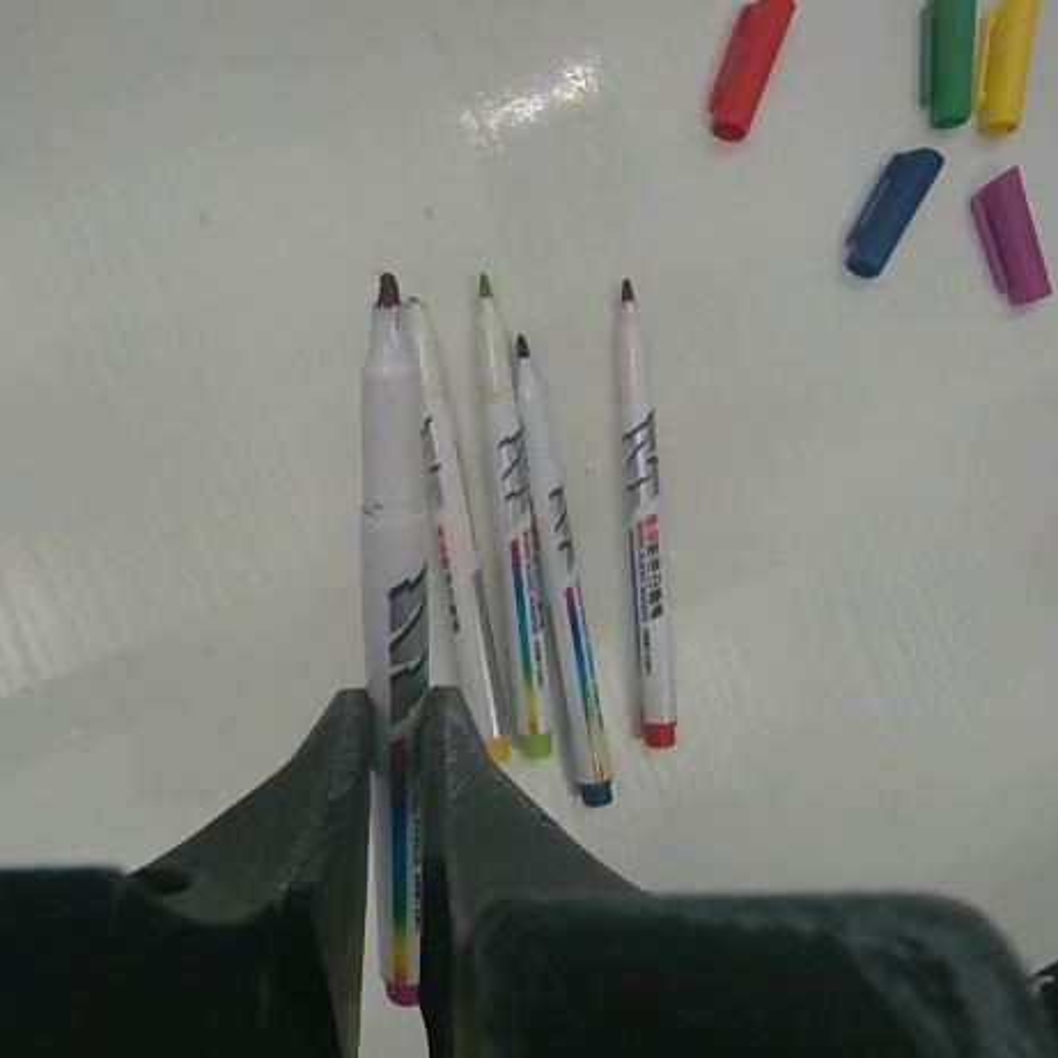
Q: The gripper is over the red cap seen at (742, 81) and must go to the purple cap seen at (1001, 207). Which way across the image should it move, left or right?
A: Right.
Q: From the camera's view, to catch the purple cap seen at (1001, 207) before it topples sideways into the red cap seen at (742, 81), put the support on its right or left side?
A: Left.
